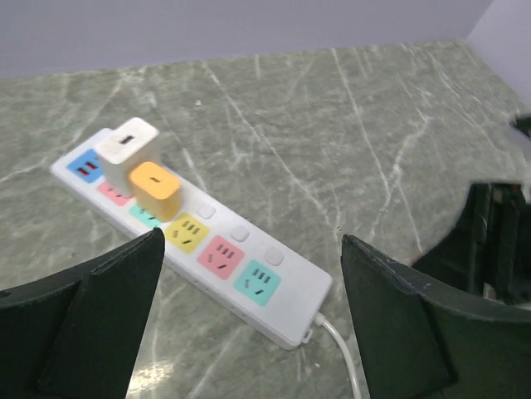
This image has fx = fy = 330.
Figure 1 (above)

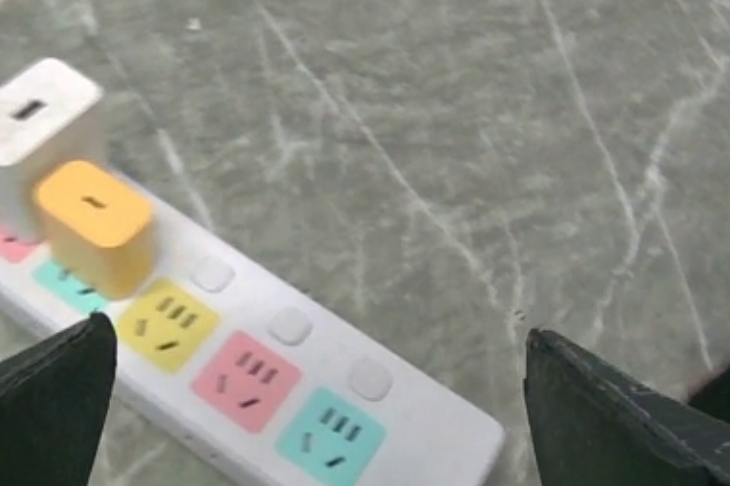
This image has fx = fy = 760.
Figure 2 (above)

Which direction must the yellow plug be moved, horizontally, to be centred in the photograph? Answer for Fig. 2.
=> right
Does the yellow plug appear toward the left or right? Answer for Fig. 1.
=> left
